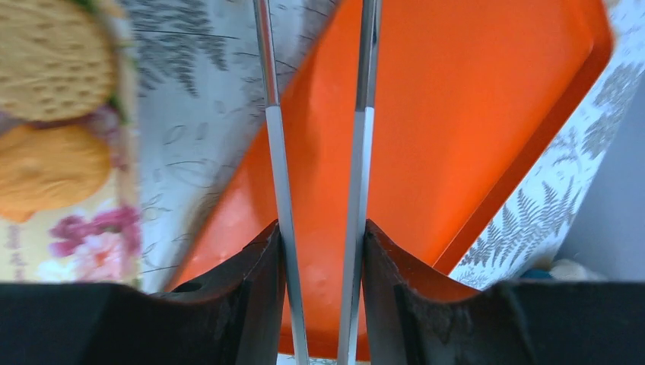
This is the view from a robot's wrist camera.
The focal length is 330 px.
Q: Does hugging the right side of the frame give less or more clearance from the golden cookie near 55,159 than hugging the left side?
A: more
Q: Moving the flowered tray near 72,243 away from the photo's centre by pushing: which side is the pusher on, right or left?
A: right
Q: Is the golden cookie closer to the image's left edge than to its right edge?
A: yes
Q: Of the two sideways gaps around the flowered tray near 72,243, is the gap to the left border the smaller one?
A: yes
